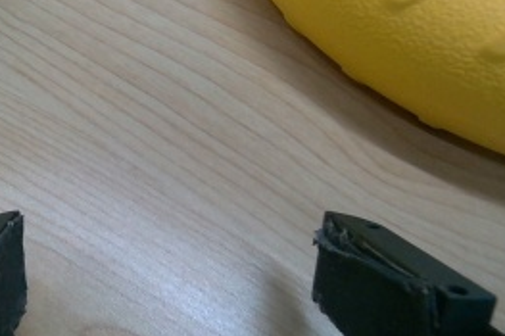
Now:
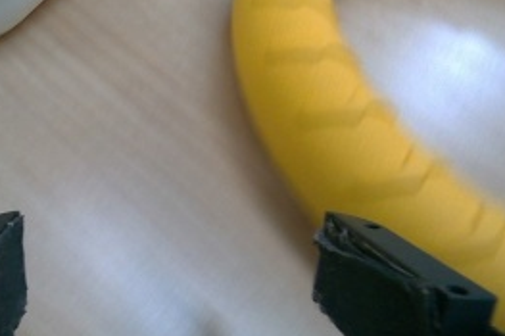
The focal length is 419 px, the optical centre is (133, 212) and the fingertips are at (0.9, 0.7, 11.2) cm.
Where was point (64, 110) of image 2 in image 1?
[56, 11]
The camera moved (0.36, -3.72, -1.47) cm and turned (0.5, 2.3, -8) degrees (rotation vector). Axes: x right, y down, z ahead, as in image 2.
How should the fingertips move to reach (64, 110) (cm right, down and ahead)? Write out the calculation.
Match in image 1: (56, 11)
Lens distortion: small
Corrected for the turn = (56, 11) rotated by (-0.5, -2.3, 8) degrees = (68, 4)
Shift in y = 4 − 110 = -106 px
Pixels from centre = 4 − 212 = -208 px
Depth = (focal length × move down − pixels from centre × move ahead) / shift = (419 × (-3.72) − (-208) × (-1.47)) / (-106) = (-1558.68 − 305.76) / (-106) = -1864.44 / (-106) = 17.6 cm
Right of the camera = (x − centre x) × depth / focal length = (64 − 133) × 17.6 / 419 = -2.9 cm
Down from the camera = (y − centre y) × depth / focal length = (110 − 212) × 17.6 / 419 = -4.3 cm
From the fingertips = (right, down, depth) − fingertips = (-2.9, -4.3, 17.6) − (0.9, 0.7, 11.2) = (-3.8, -5.0, 6.4) cm
Between the fingers? no
